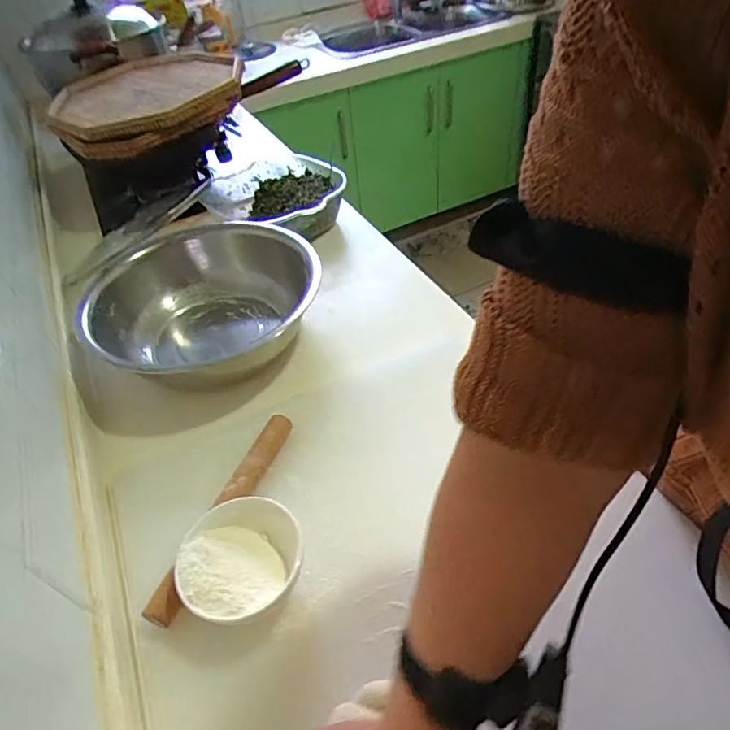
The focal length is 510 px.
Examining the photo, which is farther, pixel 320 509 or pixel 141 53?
pixel 141 53

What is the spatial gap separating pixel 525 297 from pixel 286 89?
156.6 centimetres

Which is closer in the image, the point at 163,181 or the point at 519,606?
the point at 519,606

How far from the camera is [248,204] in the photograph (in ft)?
3.439

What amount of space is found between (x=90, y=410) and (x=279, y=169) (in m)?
0.607

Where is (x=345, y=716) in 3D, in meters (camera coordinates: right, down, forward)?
(-0.015, 0.271, 0.397)

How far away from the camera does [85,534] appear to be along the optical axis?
0.529 metres

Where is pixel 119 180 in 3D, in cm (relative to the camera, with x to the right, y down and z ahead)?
(-51.9, -38.9, 108.6)

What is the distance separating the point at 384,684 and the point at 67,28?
1.634 metres

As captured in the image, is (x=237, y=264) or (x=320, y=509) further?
(x=237, y=264)

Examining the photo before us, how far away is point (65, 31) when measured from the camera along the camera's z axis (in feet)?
4.270

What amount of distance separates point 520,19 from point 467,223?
77.9 centimetres

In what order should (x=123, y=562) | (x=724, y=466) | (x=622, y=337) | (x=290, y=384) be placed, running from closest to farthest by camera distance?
(x=622, y=337)
(x=724, y=466)
(x=123, y=562)
(x=290, y=384)

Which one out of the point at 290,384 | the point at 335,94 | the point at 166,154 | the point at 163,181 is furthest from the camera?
the point at 335,94

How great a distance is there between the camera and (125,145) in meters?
0.931

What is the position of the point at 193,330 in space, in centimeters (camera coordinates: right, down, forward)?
(-26.7, -5.4, 79.7)

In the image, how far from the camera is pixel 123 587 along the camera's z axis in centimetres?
48.9

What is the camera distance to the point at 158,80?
3.606 feet

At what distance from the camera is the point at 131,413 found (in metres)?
0.693

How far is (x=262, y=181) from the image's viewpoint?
1052 millimetres

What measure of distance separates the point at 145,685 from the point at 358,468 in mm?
276

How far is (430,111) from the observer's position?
6.370 ft

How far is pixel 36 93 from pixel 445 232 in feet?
4.973
